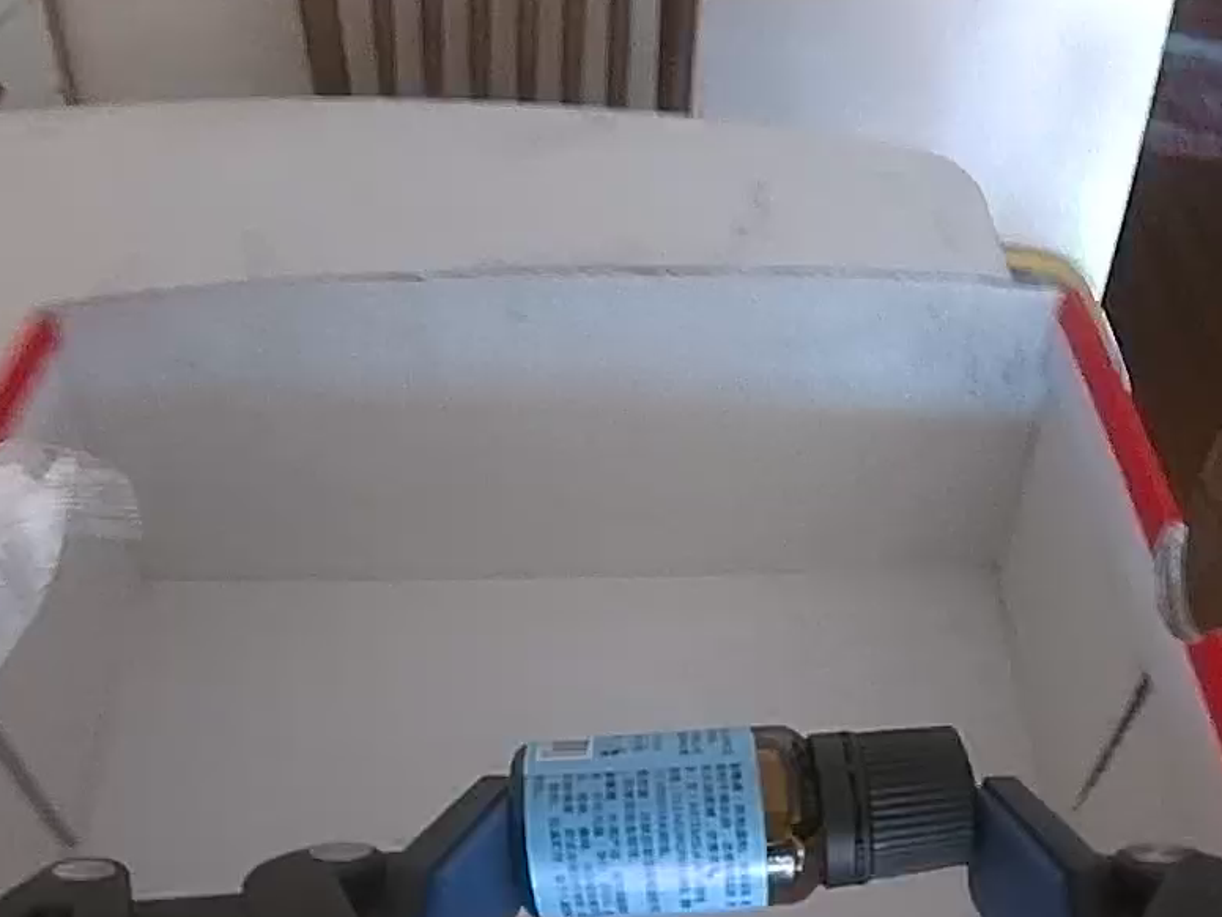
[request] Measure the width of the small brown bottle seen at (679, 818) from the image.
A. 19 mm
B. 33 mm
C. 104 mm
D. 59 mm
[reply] A. 19 mm
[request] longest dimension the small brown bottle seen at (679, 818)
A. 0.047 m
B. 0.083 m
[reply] A. 0.047 m
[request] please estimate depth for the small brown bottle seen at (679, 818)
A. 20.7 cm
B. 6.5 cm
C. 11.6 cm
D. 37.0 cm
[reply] C. 11.6 cm
